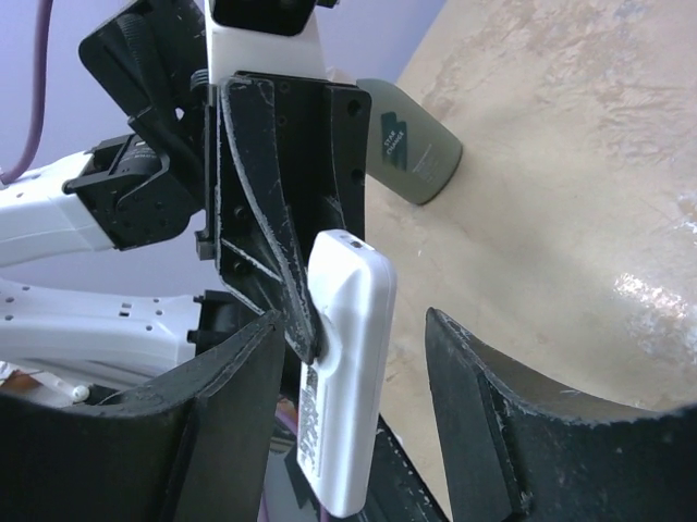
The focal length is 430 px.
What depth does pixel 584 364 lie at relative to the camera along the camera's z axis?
0.892 feet

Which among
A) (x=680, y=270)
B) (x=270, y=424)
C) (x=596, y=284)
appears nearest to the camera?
(x=270, y=424)

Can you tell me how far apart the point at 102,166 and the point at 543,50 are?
1.351 feet

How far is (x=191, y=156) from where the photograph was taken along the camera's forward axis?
0.277 metres

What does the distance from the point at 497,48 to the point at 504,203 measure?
22.4 centimetres

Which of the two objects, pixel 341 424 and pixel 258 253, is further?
pixel 258 253

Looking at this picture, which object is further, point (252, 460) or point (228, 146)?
point (228, 146)

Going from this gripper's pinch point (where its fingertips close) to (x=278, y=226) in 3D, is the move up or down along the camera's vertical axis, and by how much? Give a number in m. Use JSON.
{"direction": "up", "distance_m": 0.035}

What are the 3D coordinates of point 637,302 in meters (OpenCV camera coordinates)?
(0.173, 0.022, 0.262)

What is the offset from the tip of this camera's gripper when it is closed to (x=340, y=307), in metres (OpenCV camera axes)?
(-0.005, -0.003, 0.009)

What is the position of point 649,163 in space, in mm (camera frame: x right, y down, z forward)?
(202, -72, 292)

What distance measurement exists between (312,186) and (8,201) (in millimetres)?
214

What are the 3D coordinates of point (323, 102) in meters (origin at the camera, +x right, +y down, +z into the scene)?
(-0.015, -0.077, 0.199)

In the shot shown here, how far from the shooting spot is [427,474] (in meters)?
0.330

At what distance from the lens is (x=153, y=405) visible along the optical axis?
69mm

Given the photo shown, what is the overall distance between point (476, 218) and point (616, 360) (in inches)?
7.22

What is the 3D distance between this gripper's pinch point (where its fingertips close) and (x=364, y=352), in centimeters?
1.9

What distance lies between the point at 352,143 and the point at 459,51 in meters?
0.435

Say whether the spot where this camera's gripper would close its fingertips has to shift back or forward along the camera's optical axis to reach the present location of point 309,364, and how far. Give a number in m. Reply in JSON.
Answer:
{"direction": "forward", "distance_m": 0.026}

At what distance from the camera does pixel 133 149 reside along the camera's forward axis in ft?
0.930

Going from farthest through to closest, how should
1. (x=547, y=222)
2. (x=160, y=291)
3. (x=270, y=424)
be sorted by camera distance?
1. (x=160, y=291)
2. (x=547, y=222)
3. (x=270, y=424)

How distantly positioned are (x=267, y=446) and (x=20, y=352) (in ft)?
1.154

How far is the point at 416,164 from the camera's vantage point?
431 mm

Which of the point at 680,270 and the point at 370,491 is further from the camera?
the point at 370,491

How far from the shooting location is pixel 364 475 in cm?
19.0

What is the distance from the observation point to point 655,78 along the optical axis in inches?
12.41

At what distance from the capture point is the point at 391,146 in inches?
16.27
